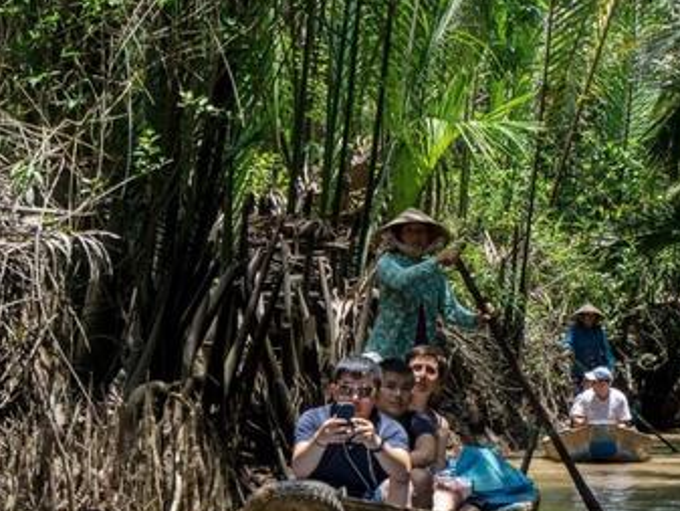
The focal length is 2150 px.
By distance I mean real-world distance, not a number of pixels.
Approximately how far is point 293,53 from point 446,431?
2838 mm

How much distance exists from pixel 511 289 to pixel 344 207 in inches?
125

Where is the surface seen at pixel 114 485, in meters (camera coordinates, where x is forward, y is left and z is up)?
(11.75, 1.23, -1.25)

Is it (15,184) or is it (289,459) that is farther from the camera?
(289,459)

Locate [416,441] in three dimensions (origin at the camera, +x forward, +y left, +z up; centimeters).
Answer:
(1091, -39, -94)

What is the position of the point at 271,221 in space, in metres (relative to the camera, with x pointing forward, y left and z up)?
(14.63, 0.47, 0.23)

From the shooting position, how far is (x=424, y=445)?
10889mm

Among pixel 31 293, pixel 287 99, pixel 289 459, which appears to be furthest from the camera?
pixel 287 99

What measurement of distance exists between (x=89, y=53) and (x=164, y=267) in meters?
1.35

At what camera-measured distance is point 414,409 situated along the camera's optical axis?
1103cm

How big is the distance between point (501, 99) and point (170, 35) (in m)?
13.0

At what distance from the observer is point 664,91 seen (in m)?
28.7

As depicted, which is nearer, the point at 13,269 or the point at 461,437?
the point at 13,269

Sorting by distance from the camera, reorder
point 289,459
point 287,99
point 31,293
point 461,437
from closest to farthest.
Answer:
point 31,293 → point 289,459 → point 287,99 → point 461,437

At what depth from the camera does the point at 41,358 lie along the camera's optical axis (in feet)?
36.4

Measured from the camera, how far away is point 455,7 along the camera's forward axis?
20.7m

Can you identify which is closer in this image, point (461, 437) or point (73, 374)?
point (73, 374)

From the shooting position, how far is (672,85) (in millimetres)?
25344

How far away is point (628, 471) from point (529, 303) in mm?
4437

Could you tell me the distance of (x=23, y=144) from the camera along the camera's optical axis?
11.2 m

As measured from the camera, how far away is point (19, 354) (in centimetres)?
1084

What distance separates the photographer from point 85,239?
37.2ft

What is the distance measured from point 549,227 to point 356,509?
56.9 feet
